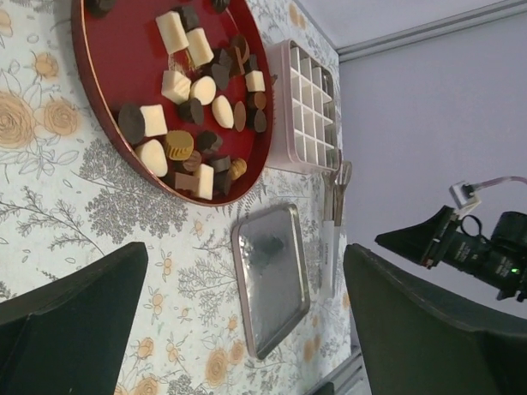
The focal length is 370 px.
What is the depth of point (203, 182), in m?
0.392
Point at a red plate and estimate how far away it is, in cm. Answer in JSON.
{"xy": [123, 62], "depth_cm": 33.2}
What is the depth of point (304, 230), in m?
0.650
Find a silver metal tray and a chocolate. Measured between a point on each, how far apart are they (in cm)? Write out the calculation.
Silver metal tray: at (267, 235), depth ≈ 53.3 cm
Chocolate: at (131, 120), depth ≈ 31.6 cm
Difference across the image ≈ 17.4 cm
Depth difference = 53.3 - 31.6 = 21.7 cm
Distance = sqrt(difference across the image^2 + depth difference^2) = sqrt(17.4^2 + 21.7^2) = 27.8 cm
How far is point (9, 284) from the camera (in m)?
0.243
